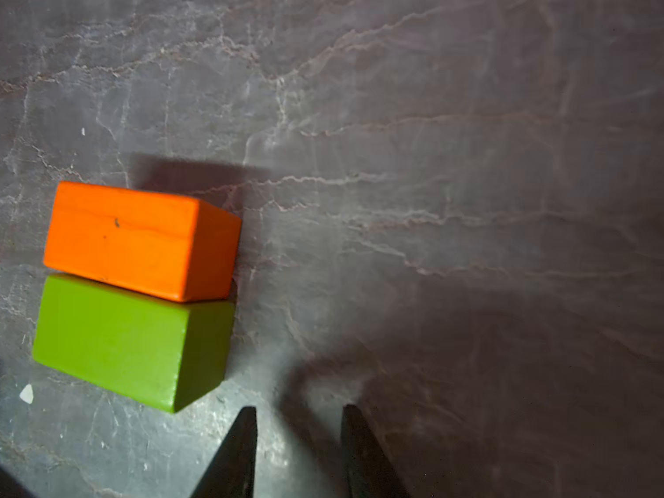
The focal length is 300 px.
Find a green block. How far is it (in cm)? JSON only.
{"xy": [148, 347], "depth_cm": 9.1}
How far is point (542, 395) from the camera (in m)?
0.086
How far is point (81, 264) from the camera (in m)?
0.100
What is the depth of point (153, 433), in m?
0.121
